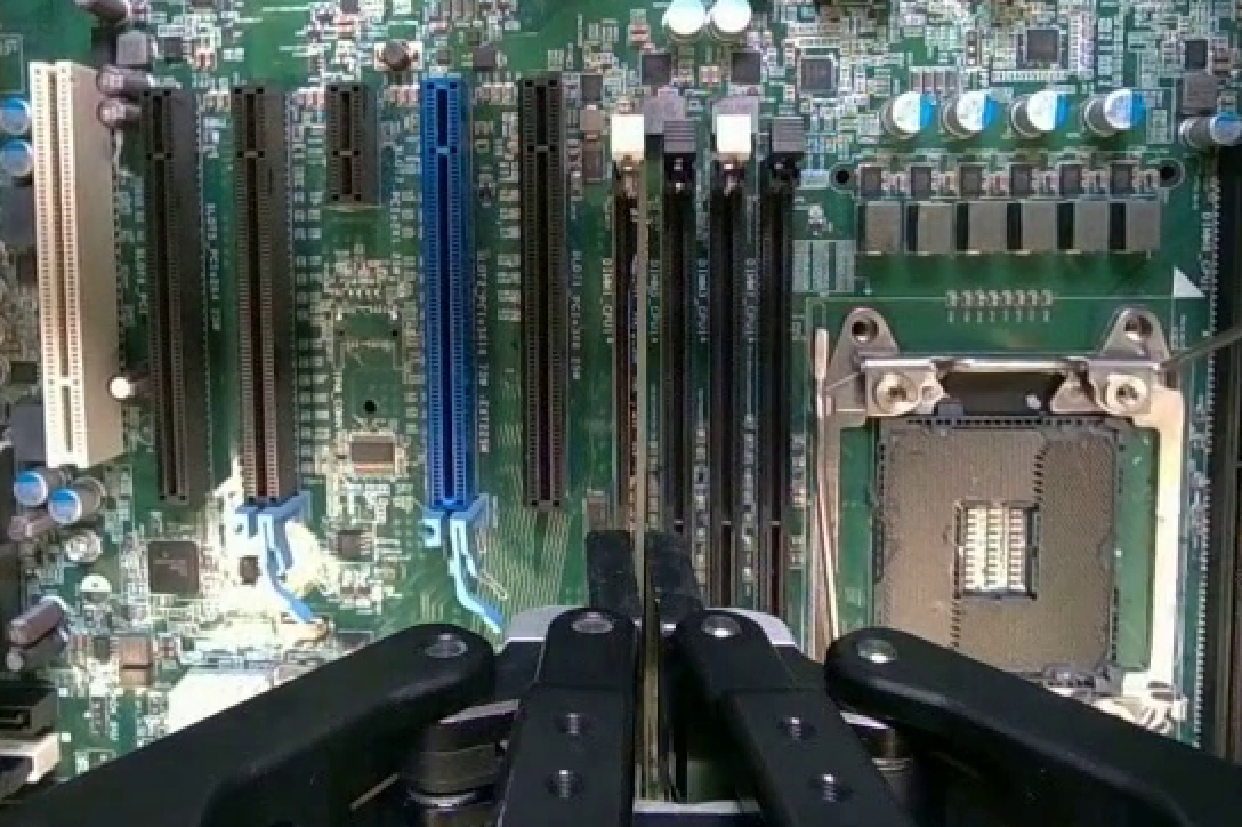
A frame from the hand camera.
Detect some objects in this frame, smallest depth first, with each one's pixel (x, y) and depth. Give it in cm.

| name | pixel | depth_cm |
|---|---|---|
| white plastic connector | [734, 131] | 17.1 |
| white plastic connector | [626, 131] | 17.4 |
| white plastic connector | [74, 181] | 18.3 |

